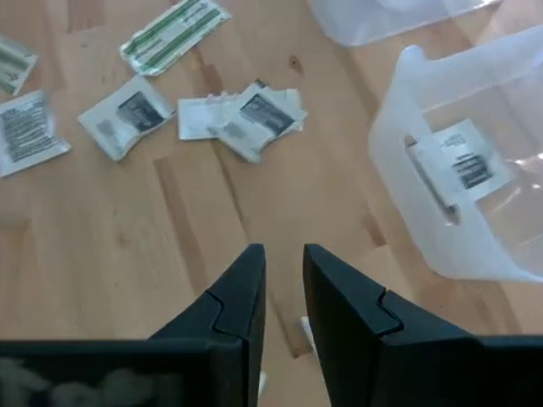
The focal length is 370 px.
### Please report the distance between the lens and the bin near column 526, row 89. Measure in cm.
Roughly 29.2 centimeters

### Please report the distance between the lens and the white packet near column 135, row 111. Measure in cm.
Roughly 26.9 centimeters

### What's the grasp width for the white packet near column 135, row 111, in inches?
Roughly 2.2 inches

